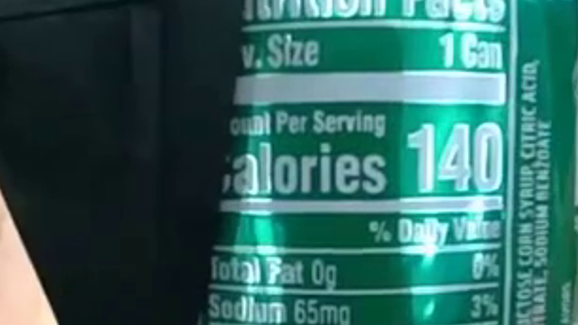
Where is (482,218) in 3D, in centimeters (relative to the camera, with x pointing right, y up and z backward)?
(2.0, -0.6, -6.2)

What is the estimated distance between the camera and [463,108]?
0.06 meters

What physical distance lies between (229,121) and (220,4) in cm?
1.0

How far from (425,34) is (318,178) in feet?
0.06

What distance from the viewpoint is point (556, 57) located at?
2.63 inches

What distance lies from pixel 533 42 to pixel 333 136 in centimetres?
2.4

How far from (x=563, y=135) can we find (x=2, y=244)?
1.124 ft

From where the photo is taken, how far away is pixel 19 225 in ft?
0.20

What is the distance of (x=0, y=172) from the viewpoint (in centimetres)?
5.9

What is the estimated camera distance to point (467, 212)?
6.2cm

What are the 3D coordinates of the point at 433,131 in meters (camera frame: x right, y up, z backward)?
(0.014, 0.003, -0.061)

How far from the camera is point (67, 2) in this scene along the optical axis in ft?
0.17

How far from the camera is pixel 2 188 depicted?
0.06m

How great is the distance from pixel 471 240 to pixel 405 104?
1.5 centimetres

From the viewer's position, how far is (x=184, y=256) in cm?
5.7

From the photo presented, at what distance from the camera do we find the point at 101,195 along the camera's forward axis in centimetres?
5.6

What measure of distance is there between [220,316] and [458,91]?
33mm

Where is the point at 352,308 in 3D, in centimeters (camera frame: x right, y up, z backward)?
(0.6, -1.4, -5.9)
